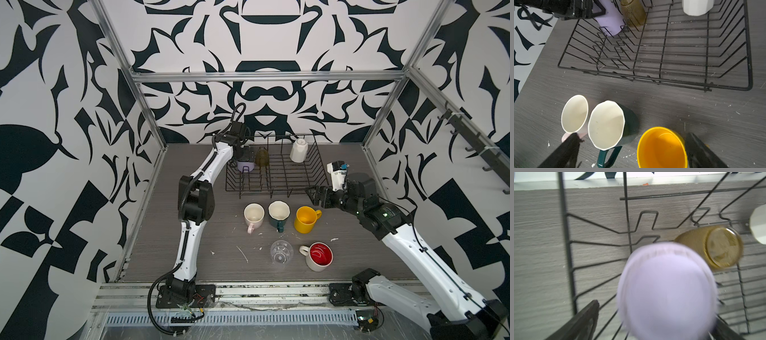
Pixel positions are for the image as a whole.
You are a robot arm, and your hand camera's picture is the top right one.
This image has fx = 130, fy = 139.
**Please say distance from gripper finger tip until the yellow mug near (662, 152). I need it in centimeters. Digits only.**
24

